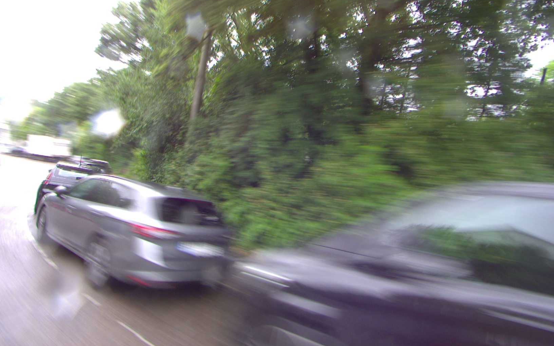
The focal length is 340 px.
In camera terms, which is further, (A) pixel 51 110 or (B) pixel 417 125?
(A) pixel 51 110

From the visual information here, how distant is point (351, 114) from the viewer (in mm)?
7748

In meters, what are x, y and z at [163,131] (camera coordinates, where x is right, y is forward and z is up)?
(-4.35, 12.68, 1.54)

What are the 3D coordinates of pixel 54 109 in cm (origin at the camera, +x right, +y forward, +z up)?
(-4593, 6753, 1251)

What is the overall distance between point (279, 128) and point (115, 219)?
15.9ft

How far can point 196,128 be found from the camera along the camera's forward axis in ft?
36.2

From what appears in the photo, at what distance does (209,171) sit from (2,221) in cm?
497

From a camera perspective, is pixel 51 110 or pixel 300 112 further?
pixel 51 110

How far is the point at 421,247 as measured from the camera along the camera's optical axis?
91.1 inches

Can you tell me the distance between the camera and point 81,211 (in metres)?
4.95

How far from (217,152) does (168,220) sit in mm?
6198

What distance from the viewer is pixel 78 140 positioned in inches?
1818

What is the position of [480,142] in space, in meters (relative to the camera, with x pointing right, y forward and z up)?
(3.94, 6.74, 0.58)

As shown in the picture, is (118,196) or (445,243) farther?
(118,196)

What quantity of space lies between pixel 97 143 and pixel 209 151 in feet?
136

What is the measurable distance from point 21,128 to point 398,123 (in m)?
87.7

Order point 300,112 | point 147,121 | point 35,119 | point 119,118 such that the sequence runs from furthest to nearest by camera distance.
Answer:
point 35,119
point 119,118
point 147,121
point 300,112

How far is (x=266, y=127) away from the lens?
26.2 feet

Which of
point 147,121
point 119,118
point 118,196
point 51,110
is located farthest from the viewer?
point 51,110

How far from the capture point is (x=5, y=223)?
6994 millimetres

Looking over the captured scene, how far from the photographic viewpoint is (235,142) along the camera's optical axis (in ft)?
30.6

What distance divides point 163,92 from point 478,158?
10113 millimetres

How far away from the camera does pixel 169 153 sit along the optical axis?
40.9 ft
